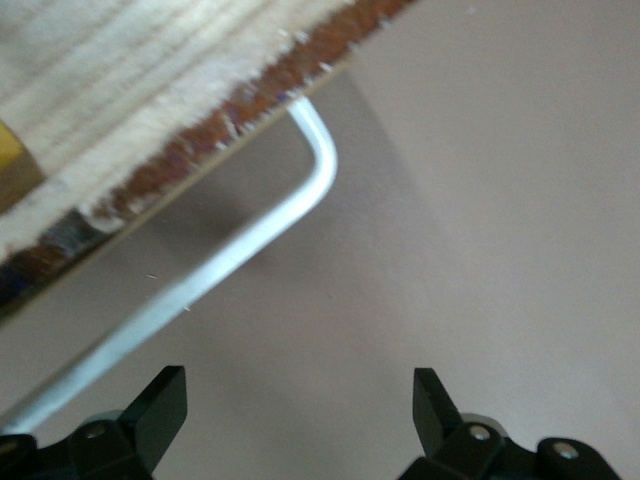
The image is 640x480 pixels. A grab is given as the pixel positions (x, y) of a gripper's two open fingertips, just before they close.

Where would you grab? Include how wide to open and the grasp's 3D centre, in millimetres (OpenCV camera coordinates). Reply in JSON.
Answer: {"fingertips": [[298, 142], [330, 218]], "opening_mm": 58, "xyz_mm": [-6, -44, 274]}

